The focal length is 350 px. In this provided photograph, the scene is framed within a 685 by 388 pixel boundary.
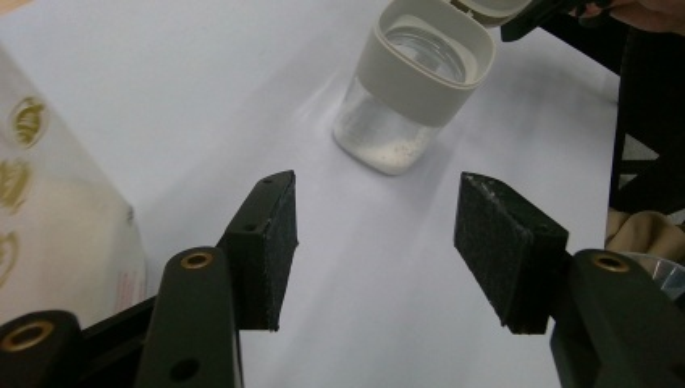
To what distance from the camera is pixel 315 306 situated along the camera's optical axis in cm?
22.1

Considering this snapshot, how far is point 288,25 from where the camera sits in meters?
0.331

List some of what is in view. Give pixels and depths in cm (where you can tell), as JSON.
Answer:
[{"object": "jar", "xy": [416, 89], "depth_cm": 20.1}, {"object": "pouch", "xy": [49, 219]}]

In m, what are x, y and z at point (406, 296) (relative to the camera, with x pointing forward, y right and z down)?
(0.240, 0.044, 0.070)

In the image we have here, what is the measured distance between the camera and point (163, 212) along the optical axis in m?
0.222

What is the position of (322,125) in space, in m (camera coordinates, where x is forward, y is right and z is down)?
(0.287, -0.016, -0.056)

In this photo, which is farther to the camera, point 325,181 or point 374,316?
point 325,181

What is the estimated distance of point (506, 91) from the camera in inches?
14.58

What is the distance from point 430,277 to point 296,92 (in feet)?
0.599

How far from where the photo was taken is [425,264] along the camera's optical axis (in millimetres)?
256

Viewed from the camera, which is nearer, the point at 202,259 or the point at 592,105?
the point at 202,259

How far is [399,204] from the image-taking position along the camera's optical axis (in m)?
0.272

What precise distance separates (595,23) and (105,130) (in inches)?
16.31

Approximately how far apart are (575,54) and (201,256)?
0.522m

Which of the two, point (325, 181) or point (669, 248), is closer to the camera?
point (325, 181)

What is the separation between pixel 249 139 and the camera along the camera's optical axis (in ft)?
0.863

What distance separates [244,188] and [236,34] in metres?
0.153

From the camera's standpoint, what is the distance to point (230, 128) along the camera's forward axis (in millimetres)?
263
